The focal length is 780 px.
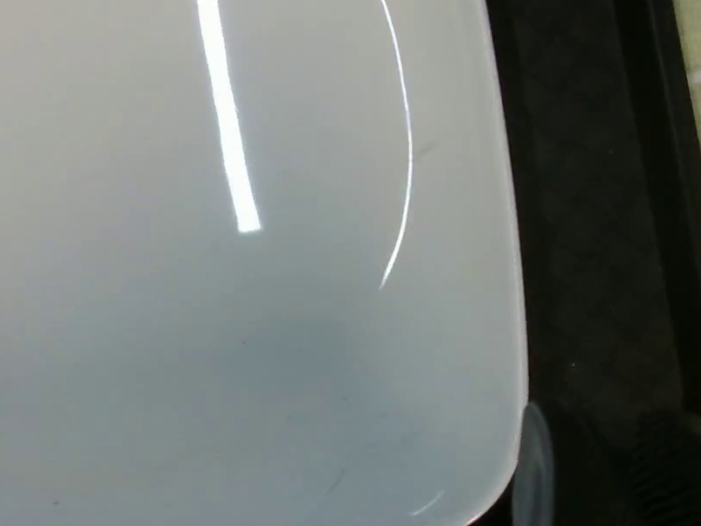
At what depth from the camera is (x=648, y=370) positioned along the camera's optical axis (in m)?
0.21

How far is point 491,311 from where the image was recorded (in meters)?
0.21

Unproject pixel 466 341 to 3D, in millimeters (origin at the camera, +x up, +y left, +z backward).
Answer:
(-21, -31, -209)

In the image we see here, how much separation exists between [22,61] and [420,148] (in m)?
0.12

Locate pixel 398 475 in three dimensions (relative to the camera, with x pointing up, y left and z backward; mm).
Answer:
(-56, -13, -210)

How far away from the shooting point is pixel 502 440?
0.20 meters

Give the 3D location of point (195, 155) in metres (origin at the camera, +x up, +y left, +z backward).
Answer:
(0.031, 0.044, -0.221)

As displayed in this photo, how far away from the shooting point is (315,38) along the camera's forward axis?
0.702 ft

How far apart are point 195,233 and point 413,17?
84 millimetres

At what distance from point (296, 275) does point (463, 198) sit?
0.165 ft

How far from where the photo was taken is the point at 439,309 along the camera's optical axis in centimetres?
21.1

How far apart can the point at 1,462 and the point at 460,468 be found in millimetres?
139

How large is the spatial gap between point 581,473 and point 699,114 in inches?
5.51

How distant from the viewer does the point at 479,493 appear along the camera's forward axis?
0.20 meters

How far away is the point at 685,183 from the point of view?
20.2 cm

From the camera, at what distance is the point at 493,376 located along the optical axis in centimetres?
20.7

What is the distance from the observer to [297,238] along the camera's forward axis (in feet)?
0.71

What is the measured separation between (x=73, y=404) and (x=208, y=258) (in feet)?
0.20
